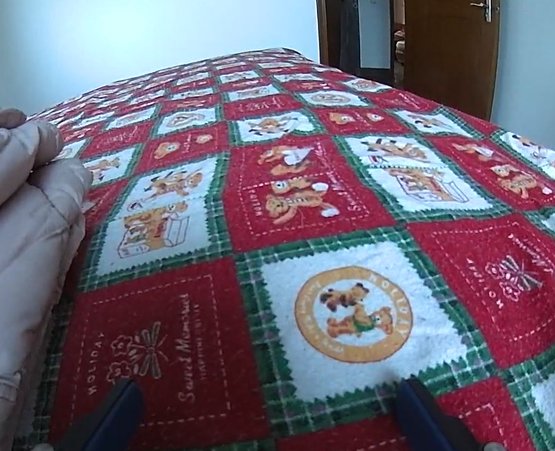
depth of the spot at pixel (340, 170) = 0.248 m
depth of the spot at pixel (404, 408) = 0.092 m
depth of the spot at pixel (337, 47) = 3.532 m
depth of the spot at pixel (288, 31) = 1.993 m
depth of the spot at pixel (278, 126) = 0.344 m
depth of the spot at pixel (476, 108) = 1.787 m
